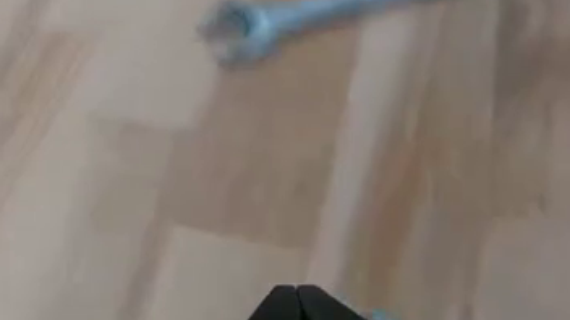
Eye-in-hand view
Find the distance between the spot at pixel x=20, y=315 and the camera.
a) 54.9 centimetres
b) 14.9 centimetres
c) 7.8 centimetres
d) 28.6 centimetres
b
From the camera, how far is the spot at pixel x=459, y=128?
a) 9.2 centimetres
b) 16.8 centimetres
b
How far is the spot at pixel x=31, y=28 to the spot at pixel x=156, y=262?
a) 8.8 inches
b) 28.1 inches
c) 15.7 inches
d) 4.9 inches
d
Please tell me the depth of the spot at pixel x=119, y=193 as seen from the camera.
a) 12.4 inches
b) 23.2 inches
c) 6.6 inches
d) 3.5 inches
c
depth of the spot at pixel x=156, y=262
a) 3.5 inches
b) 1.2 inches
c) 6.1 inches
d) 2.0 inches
c
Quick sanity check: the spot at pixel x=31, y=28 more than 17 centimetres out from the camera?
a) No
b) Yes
b
